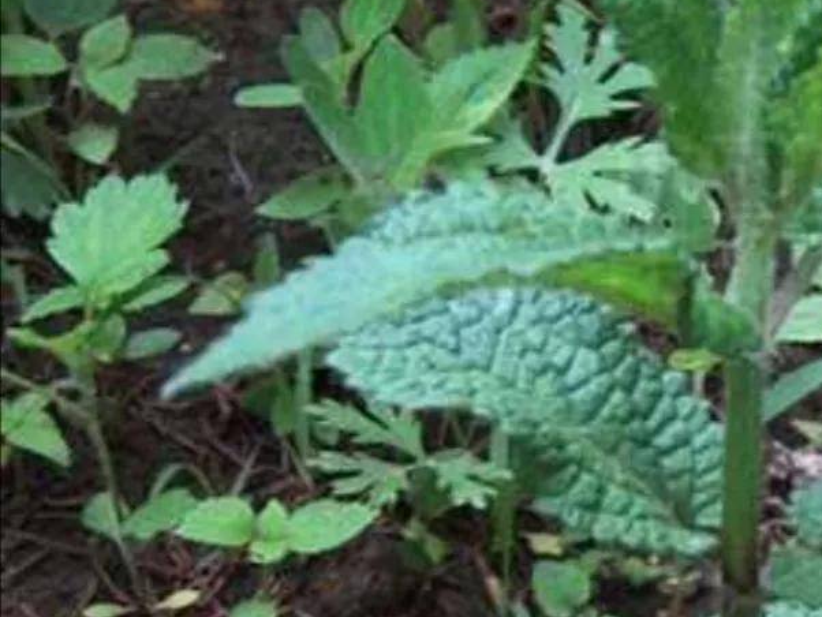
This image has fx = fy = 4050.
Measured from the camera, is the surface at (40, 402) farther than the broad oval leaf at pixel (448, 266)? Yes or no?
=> yes
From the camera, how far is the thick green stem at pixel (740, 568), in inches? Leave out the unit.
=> 36.1
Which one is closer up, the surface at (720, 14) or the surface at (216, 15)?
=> surface at (720, 14)
